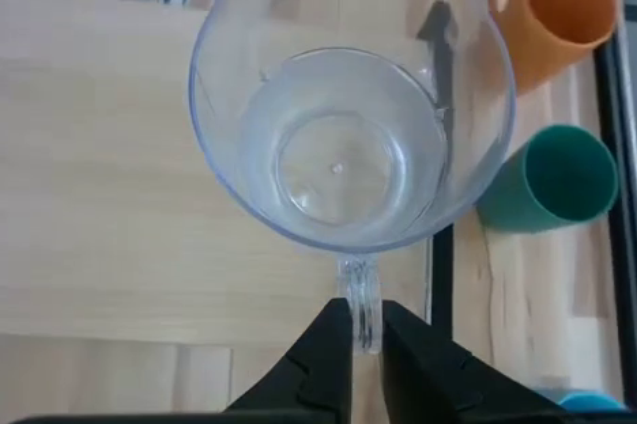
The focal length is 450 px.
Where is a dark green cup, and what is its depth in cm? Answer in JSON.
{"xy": [554, 188], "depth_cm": 39.3}
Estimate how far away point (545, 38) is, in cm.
36.0
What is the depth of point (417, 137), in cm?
17.8
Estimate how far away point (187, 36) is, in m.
0.263
